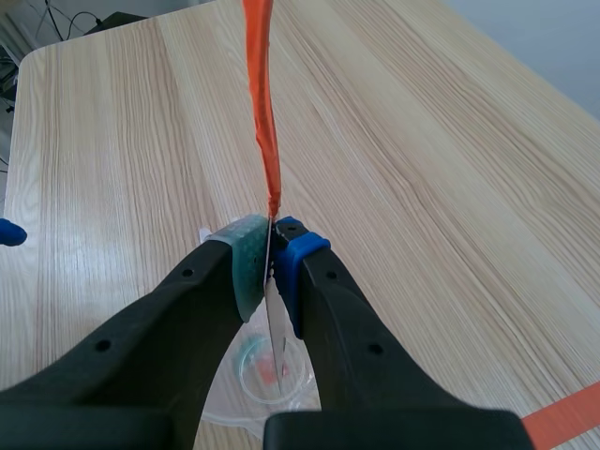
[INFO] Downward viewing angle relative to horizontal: 57°
